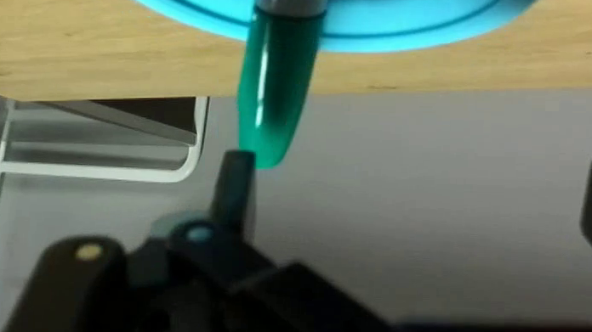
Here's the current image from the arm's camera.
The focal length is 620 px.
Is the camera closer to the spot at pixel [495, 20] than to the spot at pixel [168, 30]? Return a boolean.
True
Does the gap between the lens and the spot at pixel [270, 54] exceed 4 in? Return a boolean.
True
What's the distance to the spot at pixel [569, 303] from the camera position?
About 29.4 in
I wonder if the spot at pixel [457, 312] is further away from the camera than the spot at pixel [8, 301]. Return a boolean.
False
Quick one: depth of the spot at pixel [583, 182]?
About 29.4 in
